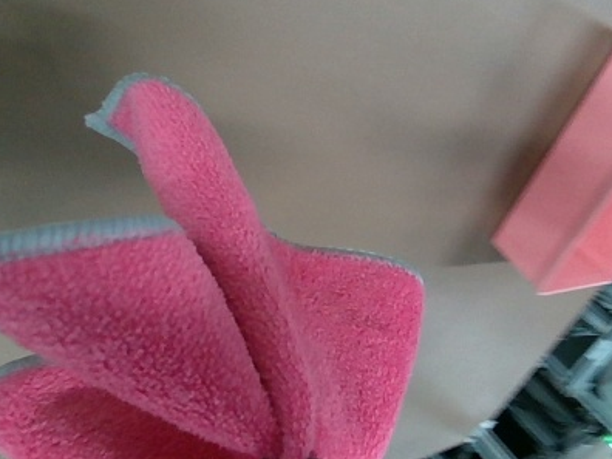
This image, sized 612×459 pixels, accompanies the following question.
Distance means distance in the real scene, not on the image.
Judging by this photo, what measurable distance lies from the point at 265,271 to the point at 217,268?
1.2 cm

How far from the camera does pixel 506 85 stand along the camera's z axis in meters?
0.623

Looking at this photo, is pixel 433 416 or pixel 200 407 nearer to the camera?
pixel 200 407

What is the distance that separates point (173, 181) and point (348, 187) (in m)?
0.430

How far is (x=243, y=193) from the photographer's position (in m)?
0.164

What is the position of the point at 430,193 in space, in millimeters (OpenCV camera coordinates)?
(139, -39, 670)

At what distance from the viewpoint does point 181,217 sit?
15.3 centimetres

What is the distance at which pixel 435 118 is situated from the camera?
589mm

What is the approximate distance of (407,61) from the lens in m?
0.520

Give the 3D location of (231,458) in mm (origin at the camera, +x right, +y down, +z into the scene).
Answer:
(-19, 58, 148)

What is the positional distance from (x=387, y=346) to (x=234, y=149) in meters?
0.331

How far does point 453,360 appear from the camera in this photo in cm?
104.7

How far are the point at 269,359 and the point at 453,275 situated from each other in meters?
0.722

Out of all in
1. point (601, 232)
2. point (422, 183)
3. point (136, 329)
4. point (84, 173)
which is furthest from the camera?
point (601, 232)

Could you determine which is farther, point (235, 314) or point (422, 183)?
point (422, 183)

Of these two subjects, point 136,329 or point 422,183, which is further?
point 422,183

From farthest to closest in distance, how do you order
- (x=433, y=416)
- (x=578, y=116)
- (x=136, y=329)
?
(x=433, y=416), (x=578, y=116), (x=136, y=329)

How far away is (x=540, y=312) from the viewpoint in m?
1.161

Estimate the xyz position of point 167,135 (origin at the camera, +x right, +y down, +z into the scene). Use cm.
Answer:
(-3.8, -2.6, 17.0)

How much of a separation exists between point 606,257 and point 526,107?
14.68 inches

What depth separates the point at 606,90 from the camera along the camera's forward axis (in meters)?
0.708

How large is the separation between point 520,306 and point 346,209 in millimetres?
600

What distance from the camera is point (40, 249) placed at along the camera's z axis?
0.395 feet
